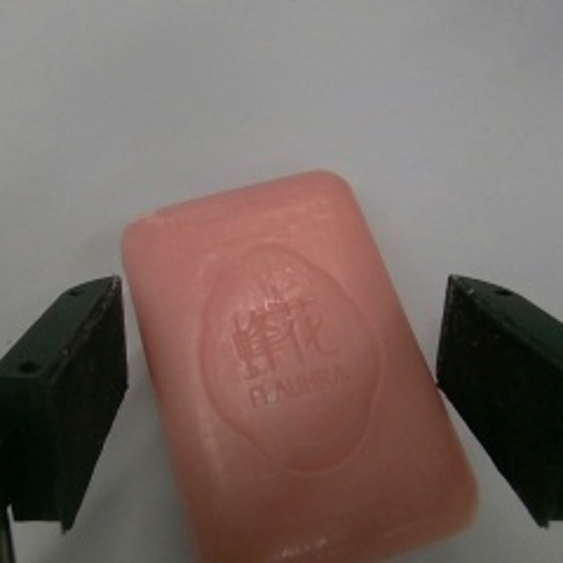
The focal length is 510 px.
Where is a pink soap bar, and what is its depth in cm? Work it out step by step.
Position in the image: (296, 374)
Endpoints: (163, 412), (417, 346)
Apparent size = √((417 − 163)² + (412 − 346)²) = 262 px
Physical size ≈ 5.1 cm
Distance = focal length × physical size ÷ apparent size = 510 × 5.1 ÷ 262 = 9.9 cm
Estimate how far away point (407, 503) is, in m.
0.09
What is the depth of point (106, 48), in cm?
15.9
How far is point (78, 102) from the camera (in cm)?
15.1
